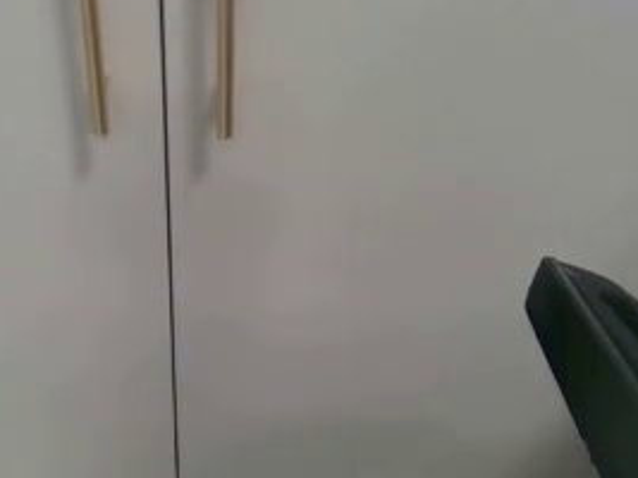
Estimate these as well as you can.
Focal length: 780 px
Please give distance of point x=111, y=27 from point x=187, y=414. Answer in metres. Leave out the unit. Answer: 0.38
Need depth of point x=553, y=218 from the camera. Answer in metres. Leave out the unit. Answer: 0.63
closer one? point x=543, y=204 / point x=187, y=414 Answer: point x=543, y=204
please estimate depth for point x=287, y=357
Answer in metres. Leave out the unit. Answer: 0.69
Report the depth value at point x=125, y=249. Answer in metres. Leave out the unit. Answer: 0.60
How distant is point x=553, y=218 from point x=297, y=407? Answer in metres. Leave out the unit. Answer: 0.28
